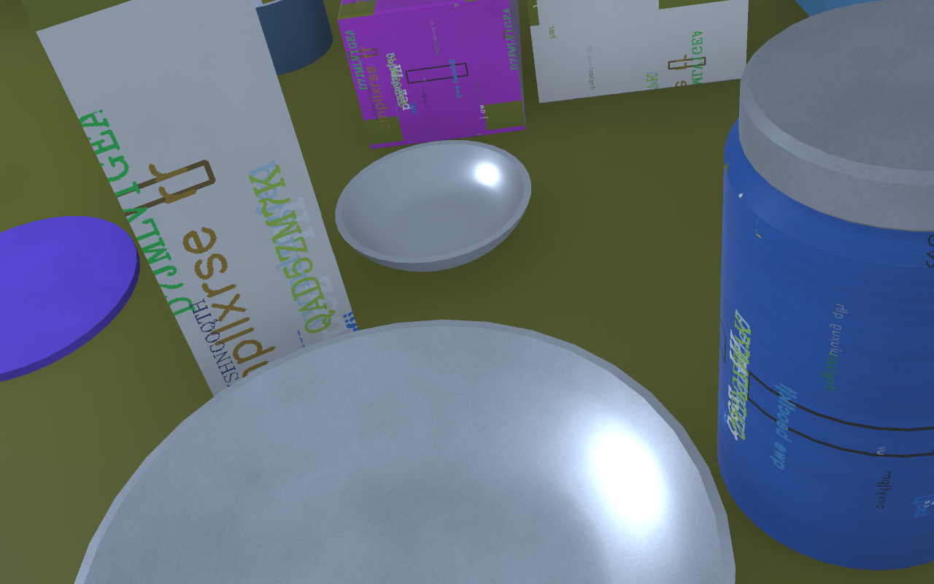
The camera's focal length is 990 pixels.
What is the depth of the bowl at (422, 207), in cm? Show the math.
Actual span ≈ 7.9 cm
Endpoints: (336, 224), (530, 188)
Apparent span = √((530 − 336)² + (224 − 188)²) = 197 px
Depth = focal length × actual span / apparent span = 990 × 7.9 / 197 = 39.7 cm
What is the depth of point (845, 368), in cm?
22.3
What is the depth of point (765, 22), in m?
0.503
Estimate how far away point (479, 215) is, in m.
0.416
